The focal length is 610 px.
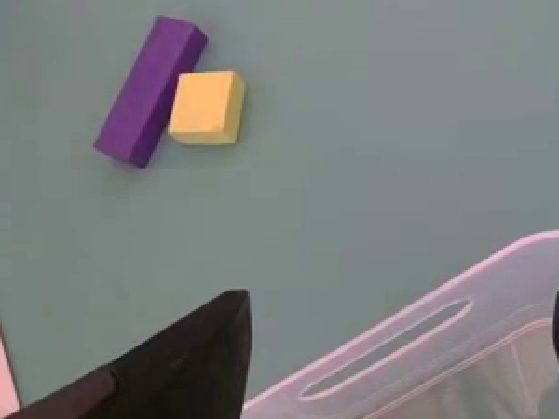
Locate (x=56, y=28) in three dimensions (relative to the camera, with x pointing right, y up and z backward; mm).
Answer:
(-131, 107, -372)

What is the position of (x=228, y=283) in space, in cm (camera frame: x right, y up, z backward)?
(-2.2, -3.3, -27.5)

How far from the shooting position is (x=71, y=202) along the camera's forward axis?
327 millimetres

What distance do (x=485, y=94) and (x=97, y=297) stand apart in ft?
0.670

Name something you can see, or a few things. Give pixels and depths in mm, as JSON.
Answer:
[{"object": "yellow cube", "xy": [205, 108], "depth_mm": 288}]

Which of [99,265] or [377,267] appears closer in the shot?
[377,267]

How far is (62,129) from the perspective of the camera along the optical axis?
1.133ft

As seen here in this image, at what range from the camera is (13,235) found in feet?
1.108

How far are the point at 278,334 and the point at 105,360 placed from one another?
0.089m

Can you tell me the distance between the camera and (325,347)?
0.812 feet

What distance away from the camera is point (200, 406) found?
0.265 feet

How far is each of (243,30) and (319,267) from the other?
13.3 centimetres

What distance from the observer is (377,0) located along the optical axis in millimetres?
284

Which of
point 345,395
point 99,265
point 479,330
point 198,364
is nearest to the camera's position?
point 198,364

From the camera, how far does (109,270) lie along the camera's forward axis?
0.304 m

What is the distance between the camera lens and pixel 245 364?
4.00 inches

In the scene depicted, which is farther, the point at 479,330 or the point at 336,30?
the point at 336,30

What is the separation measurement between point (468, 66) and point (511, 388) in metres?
0.134
